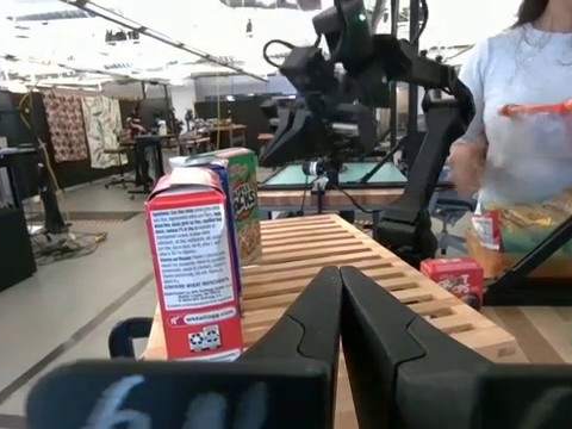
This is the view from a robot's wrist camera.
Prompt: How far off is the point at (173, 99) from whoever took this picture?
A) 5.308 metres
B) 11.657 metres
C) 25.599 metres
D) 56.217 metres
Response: A

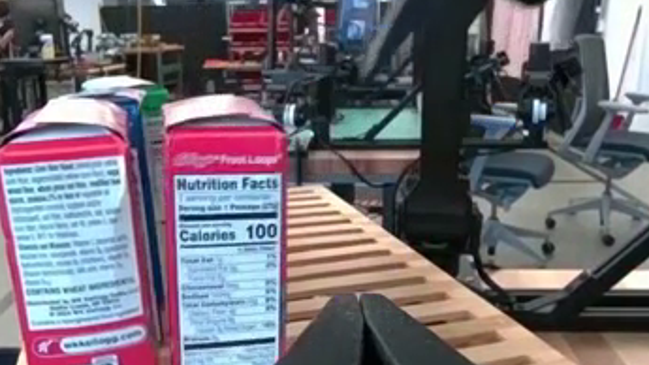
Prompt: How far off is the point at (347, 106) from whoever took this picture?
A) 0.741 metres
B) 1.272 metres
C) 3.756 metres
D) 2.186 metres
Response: D

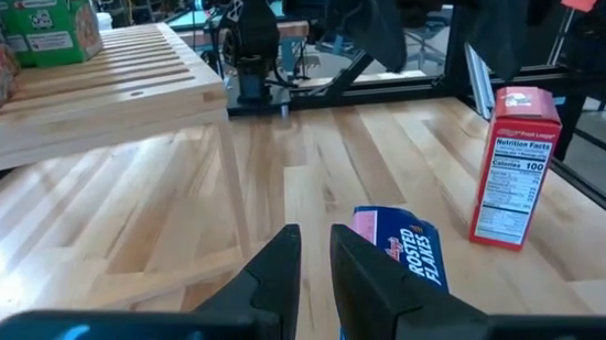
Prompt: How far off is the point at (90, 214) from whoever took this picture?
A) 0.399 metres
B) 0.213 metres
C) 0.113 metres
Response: A

